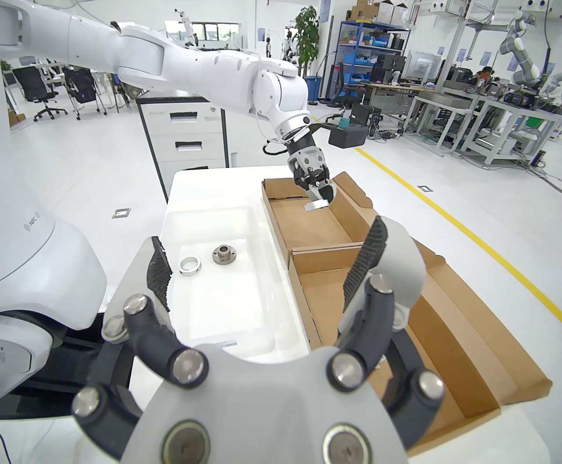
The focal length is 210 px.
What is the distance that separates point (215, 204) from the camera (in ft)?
2.215

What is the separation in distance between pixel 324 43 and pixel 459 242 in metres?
5.306

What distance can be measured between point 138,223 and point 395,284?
5.866 feet

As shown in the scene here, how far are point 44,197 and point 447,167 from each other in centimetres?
448.6

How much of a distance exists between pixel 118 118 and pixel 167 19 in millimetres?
2761

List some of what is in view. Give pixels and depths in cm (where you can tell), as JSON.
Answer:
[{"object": "ring", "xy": [316, 203]}, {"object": "flanged hub", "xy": [225, 254], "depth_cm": 48.7}, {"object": "small silver collar", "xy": [189, 265], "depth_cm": 48.7}]

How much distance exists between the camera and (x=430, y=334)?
1.148 feet

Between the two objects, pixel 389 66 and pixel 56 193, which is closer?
pixel 56 193

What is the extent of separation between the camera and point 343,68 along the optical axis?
439.2 centimetres

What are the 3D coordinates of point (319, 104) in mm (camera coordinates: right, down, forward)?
(1147, -2782, 4916)

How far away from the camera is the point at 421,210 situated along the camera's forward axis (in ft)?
6.307

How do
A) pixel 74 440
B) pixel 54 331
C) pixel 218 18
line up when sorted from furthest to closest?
pixel 218 18 → pixel 74 440 → pixel 54 331

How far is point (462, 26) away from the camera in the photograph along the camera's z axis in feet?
9.579

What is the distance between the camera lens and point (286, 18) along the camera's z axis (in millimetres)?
4799

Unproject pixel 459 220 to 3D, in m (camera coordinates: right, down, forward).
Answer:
(1.730, -0.023, 1.827)

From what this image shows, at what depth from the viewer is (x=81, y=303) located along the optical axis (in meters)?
0.386

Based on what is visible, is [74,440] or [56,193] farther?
[56,193]

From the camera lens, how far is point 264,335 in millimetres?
374
